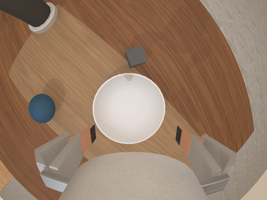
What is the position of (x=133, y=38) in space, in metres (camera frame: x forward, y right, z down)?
(0.253, -0.001, -0.137)

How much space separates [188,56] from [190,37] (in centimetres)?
5.5

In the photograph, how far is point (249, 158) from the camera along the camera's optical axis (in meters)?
1.361

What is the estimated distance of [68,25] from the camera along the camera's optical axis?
0.230 m

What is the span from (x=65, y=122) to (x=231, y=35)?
1.718m

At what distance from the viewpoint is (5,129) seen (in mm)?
248

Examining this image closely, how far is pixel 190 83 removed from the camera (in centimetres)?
28.1

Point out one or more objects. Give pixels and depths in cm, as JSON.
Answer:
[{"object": "ball", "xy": [42, 108], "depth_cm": 19.8}, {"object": "bowl", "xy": [128, 108], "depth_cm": 27.1}, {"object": "block", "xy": [135, 56], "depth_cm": 22.6}]

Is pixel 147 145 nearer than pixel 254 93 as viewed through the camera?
Yes

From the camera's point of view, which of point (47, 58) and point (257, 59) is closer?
point (47, 58)

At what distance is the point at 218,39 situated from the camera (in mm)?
270

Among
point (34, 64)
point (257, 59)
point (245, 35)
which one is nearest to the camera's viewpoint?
point (34, 64)

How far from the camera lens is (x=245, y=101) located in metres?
0.313

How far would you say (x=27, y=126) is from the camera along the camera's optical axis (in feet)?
0.843

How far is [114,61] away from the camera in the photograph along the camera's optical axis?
10.10 inches

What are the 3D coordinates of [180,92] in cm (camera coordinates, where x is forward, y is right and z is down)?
(28.2, 11.4, -1.9)

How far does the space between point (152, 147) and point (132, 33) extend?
28.1cm

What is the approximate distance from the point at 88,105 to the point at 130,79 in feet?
0.361
